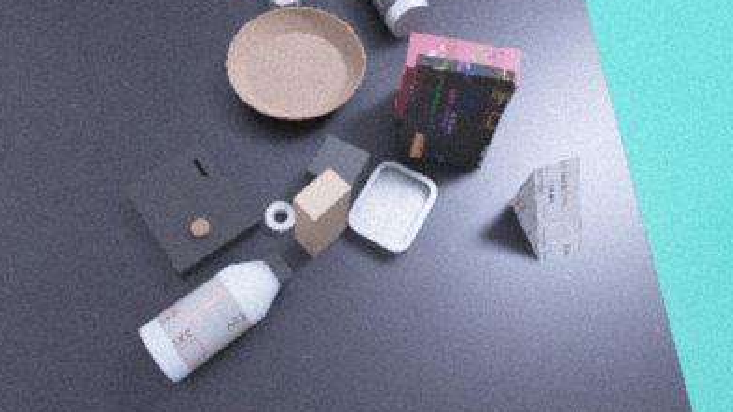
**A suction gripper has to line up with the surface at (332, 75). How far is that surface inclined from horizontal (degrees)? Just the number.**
0

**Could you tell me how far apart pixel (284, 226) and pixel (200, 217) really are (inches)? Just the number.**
3

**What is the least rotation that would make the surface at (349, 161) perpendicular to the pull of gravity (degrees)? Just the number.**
1

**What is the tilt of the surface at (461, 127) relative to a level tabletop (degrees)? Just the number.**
73

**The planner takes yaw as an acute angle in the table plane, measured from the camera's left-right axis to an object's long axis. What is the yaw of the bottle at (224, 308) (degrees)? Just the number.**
40

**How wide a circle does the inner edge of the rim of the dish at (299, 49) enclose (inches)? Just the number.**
5

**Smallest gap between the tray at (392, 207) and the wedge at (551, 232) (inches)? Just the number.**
3

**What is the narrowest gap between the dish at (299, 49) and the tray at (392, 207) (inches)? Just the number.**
3

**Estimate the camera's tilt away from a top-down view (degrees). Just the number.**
24

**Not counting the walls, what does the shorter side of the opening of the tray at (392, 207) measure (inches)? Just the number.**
2

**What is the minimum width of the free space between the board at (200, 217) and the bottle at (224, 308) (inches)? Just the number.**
1

